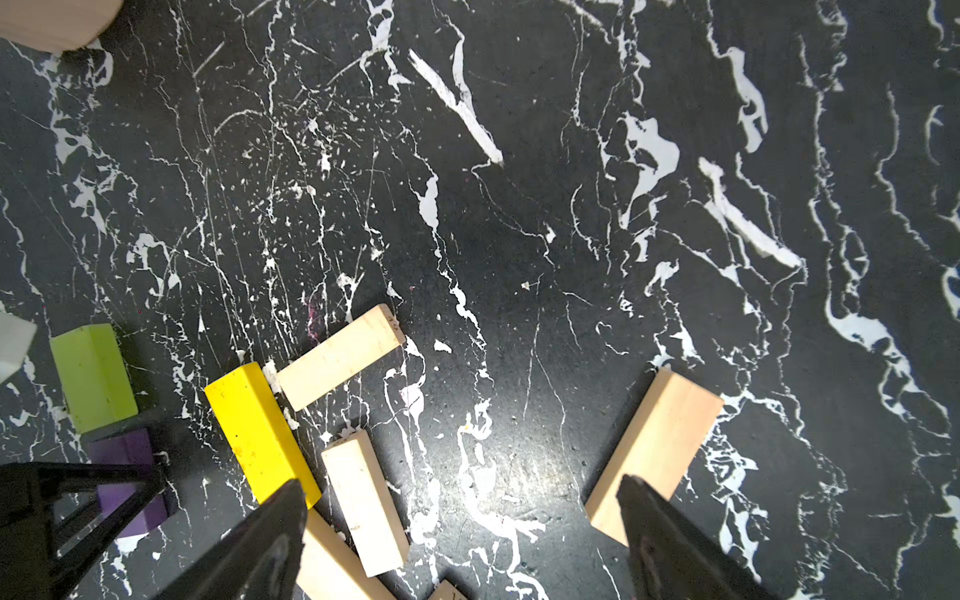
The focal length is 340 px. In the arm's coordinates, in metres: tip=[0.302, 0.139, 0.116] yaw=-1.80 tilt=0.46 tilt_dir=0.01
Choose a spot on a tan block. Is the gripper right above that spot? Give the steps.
Tan block: pixel (654, 446)
Where the gripper would land: (488, 392)
Error right in the picture ~ 0.089 m
Error up in the picture ~ -0.019 m
Picture right, in the arm's axes = (cos(yaw), sin(yaw)) = (cos(-1.80), sin(-1.80)) = (-0.227, -0.974)
Picture up, in the arm's axes = (-sin(yaw), cos(yaw)) = (0.974, -0.227)
Move = error right * picture right + error up * picture up = 0.089 * (-0.227, -0.974) + (-0.019) * (0.974, -0.227) = (-0.039, -0.082) m
New position = tip + move = (0.302, 0.139) + (-0.039, -0.082) = (0.263, 0.057) m
Distance to move = sqrt((-0.039)**2 + (-0.082)**2) = 0.091 m
Lined up (within 0.02 m)? 0.091 >= 0.02, so no
